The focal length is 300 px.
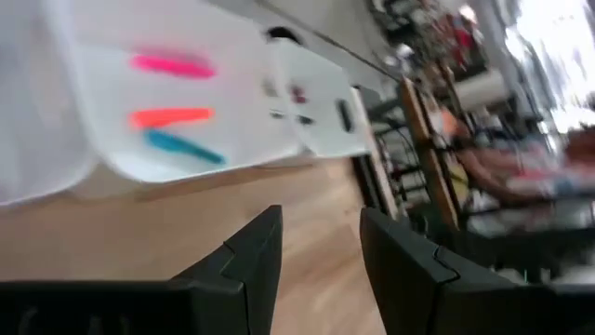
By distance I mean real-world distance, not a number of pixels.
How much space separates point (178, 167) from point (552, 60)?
457.9cm

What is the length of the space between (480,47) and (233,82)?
4.54m

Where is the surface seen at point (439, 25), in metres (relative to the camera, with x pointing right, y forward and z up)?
(1.900, 4.057, 1.962)

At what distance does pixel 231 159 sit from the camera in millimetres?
321

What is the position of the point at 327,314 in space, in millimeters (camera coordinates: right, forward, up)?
(37, 393, -189)

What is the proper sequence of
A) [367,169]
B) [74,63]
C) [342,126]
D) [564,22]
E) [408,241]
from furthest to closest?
[564,22] → [367,169] → [342,126] → [74,63] → [408,241]

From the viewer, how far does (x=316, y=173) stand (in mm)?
474

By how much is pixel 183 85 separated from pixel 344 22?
3.68m

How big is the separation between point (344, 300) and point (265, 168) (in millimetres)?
225

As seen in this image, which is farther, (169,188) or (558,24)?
(558,24)

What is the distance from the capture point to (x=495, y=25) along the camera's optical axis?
3700 millimetres

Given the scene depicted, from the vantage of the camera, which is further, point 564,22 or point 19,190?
point 564,22

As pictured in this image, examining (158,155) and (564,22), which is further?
(564,22)

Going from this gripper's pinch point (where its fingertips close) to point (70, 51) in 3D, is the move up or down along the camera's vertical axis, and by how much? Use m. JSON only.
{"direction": "up", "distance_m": 0.078}

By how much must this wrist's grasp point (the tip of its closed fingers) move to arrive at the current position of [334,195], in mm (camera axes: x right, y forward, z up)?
(48, 394, -24)

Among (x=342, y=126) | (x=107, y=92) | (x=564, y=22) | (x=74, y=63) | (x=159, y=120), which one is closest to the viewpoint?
(x=74, y=63)

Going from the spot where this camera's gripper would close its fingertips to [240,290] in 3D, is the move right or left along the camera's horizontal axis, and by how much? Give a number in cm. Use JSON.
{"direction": "left", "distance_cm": 2.1}

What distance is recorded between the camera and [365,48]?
3.87 m

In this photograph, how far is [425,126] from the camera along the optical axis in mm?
1488

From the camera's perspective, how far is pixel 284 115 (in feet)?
1.03

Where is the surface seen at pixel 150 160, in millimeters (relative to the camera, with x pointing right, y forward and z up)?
(-124, 250, 8)

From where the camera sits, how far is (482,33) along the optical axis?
12.518ft

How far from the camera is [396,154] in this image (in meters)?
2.79

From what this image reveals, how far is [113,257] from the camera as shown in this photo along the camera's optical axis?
0.690 ft

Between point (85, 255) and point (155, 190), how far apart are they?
70 mm

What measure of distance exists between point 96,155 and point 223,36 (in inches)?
7.82

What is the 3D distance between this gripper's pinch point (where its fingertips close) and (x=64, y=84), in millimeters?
148
